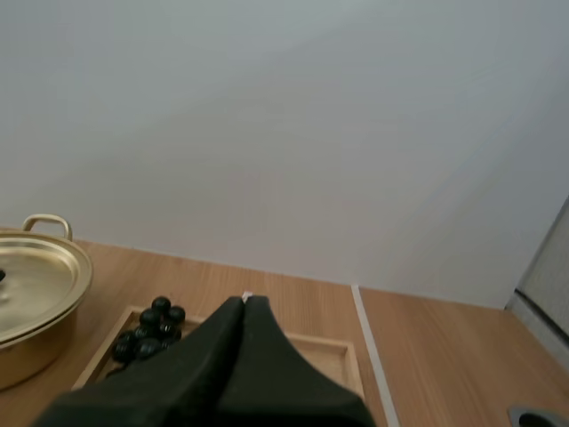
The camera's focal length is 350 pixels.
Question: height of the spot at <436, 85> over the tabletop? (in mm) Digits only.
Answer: 312

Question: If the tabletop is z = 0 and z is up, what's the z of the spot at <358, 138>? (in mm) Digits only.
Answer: 229

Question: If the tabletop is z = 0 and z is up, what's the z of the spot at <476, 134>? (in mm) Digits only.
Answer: 264

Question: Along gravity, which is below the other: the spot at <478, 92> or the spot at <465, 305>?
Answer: spot at <465, 305>

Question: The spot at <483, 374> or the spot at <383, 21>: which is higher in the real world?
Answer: spot at <383, 21>

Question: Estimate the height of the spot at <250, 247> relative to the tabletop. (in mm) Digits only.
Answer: 37

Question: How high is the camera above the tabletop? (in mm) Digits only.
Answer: 306

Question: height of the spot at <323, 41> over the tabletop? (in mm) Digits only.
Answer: 334

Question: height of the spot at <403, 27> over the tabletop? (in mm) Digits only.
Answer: 365

